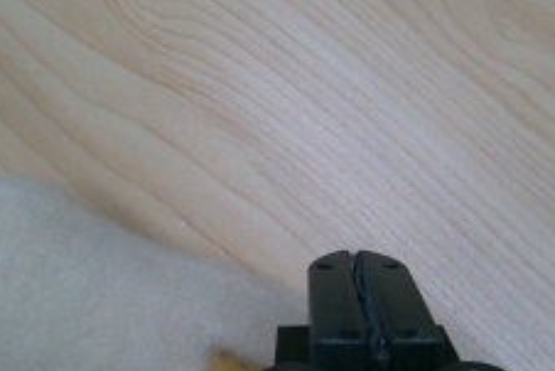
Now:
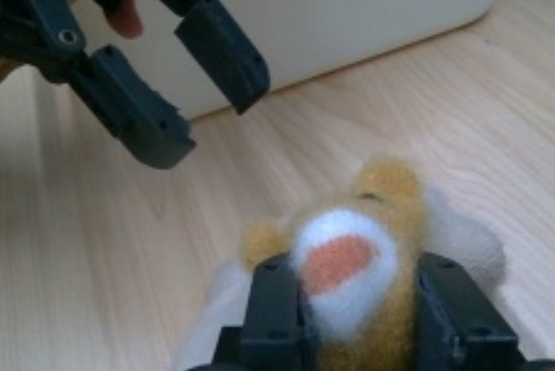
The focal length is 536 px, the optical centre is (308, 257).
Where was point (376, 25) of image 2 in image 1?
out of view
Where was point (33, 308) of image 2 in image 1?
out of view
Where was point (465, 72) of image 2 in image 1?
out of view
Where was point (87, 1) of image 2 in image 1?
out of view
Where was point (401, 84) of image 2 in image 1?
out of view
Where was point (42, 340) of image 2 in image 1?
out of view
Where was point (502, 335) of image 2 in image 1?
on the gripper
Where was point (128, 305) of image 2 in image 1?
out of view
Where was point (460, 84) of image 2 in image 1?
out of view
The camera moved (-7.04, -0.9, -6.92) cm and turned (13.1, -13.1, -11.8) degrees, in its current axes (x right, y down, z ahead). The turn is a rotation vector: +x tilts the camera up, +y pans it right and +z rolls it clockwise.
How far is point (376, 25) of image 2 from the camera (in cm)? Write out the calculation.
In image 1: out of view, so can't triangulate
Estimated depth: about 32.2 cm
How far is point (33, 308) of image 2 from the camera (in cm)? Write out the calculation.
In image 1: out of view, so can't triangulate
Estimated depth: about 26.4 cm
